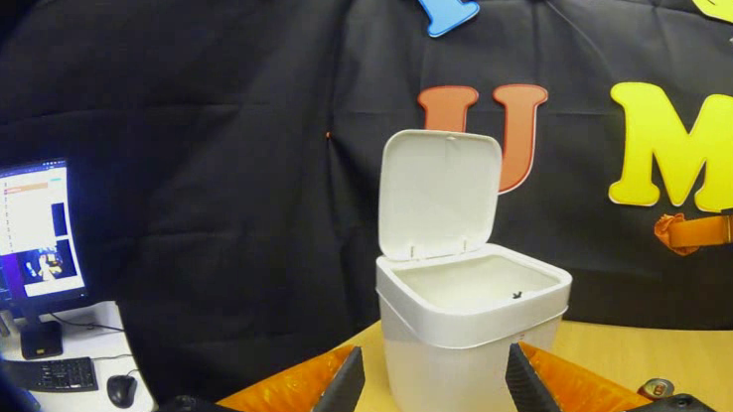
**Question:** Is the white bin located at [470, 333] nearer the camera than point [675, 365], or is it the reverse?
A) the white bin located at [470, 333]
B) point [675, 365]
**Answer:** A)

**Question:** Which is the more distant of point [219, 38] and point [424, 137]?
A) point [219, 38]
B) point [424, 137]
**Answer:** A)

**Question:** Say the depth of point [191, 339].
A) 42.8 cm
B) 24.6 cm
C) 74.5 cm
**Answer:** C)

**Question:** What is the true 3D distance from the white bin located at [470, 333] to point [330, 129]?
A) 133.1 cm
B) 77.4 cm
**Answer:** B)

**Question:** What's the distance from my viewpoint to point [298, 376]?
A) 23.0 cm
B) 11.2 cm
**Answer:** B)

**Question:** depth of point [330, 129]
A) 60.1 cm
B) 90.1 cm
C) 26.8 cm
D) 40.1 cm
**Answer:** B)

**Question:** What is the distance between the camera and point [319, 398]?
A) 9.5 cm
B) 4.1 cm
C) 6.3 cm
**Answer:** A)

